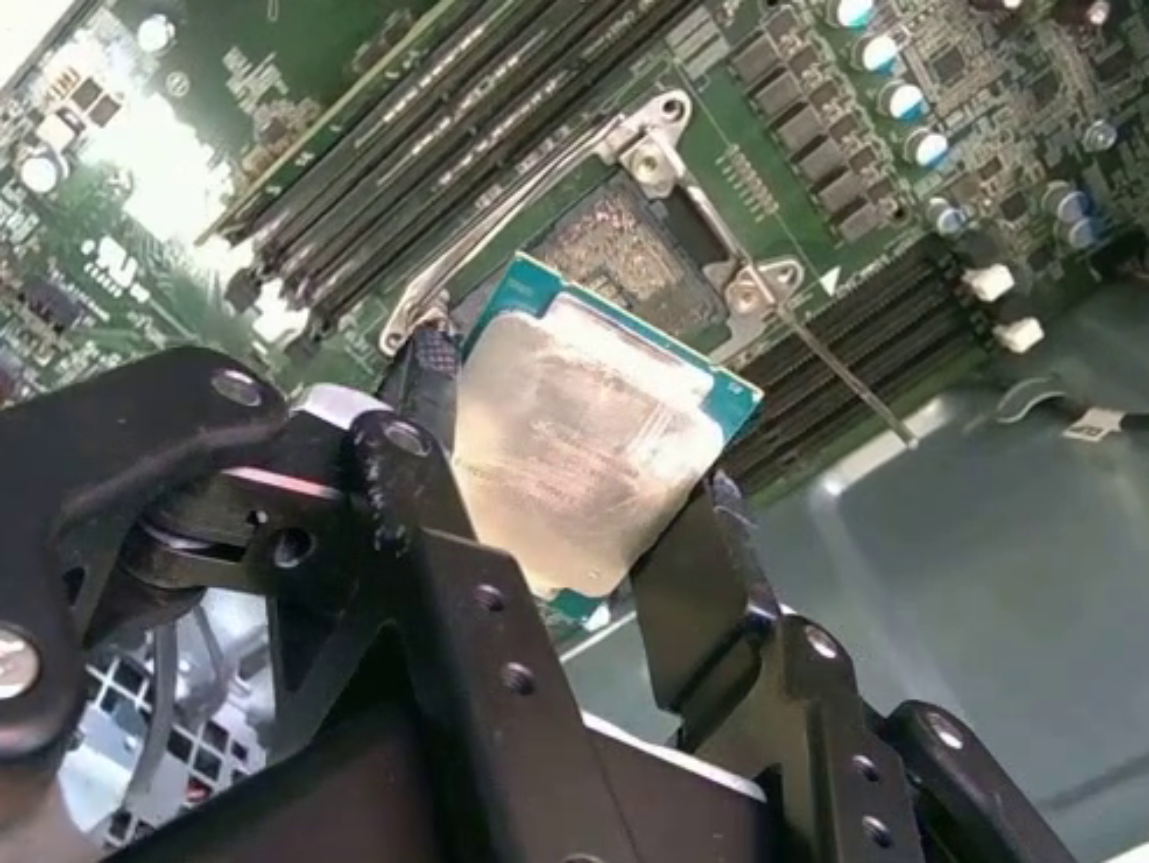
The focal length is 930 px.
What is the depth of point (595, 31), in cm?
21.4
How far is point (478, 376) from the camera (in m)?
0.138
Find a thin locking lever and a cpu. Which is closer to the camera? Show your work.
Thin locking lever: pixel (816, 346), depth ≈ 26.3 cm
Cpu: pixel (586, 434), depth ≈ 14.3 cm
Comparison: 14.3 < 26.3
Answer: cpu
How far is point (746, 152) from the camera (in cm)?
23.4
